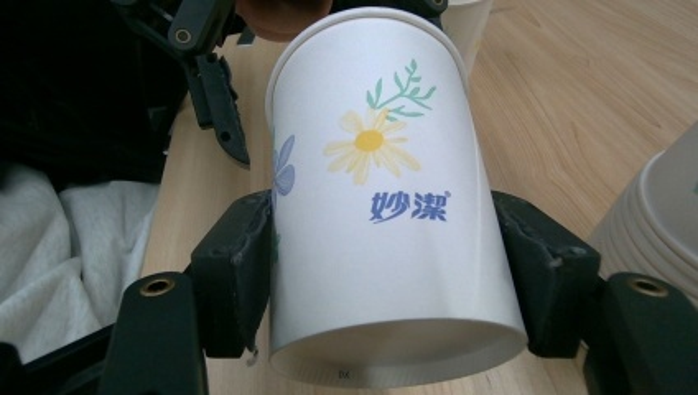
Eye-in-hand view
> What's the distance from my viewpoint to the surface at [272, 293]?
0.080 metres, roughly.
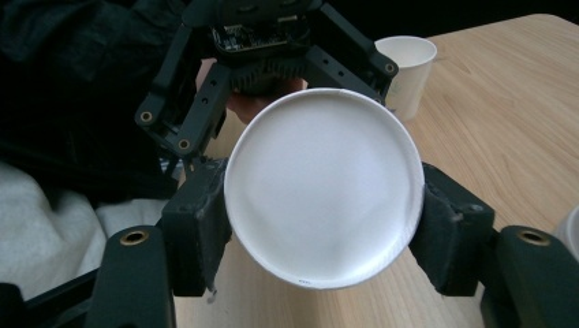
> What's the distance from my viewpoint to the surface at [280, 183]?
0.085 metres, roughly.
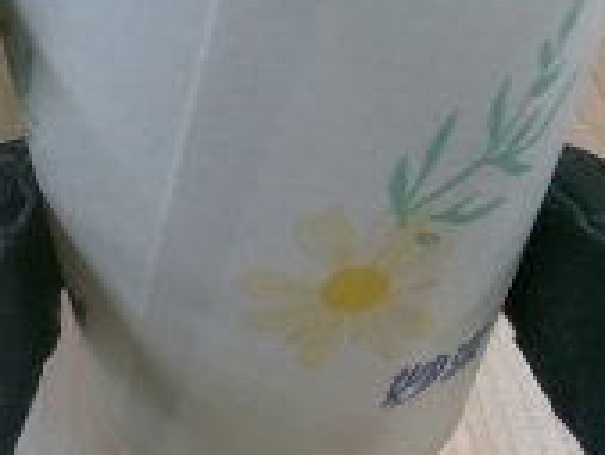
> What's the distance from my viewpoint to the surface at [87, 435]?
0.202 metres, roughly.
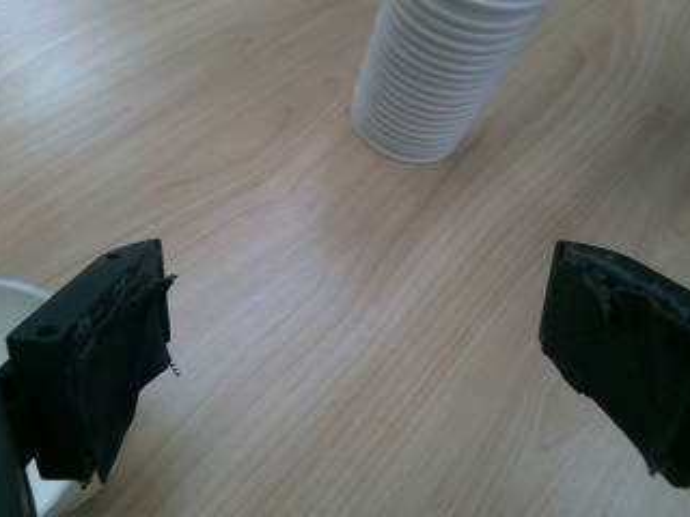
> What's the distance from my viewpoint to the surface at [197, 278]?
0.223 metres, roughly.
